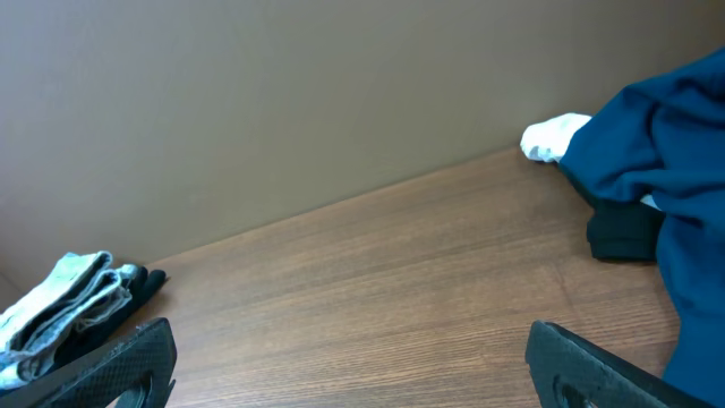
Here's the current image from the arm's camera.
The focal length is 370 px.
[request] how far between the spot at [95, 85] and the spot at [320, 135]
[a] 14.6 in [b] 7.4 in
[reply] a
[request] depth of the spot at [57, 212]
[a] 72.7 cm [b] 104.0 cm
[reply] a
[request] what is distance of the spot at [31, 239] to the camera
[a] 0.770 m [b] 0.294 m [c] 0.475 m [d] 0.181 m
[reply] a
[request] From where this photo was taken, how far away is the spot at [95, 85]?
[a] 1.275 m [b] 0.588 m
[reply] b
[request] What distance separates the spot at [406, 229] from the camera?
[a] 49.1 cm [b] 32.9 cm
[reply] a
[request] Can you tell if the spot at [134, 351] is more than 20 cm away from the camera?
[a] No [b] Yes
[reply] a
